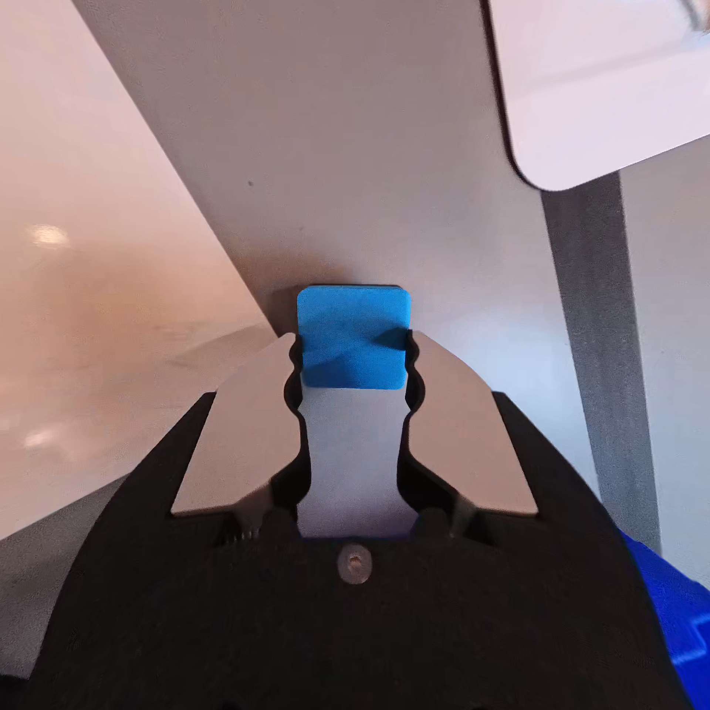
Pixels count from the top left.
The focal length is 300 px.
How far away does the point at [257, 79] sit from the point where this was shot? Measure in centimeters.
13.4 cm
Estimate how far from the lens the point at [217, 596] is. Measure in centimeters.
4.6 cm
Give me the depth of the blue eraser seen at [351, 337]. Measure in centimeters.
13.5 cm
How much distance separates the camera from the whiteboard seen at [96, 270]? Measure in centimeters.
14.6 cm
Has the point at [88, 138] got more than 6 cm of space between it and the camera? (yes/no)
yes
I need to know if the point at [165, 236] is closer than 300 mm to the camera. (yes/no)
yes
